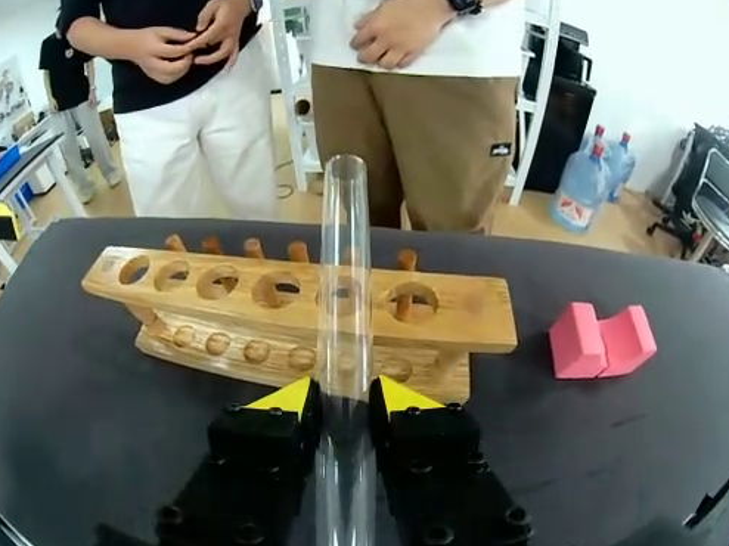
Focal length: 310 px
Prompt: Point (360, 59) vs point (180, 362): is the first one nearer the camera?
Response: No.

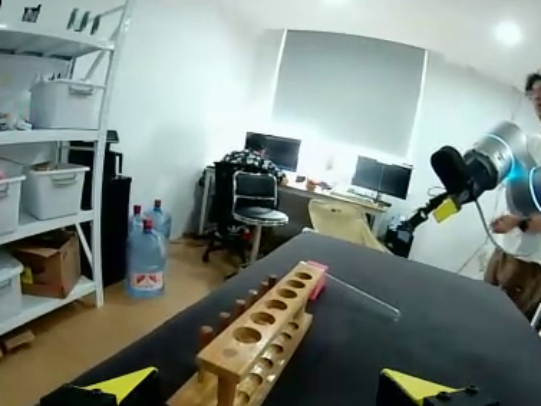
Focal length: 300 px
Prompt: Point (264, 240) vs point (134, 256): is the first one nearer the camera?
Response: No.

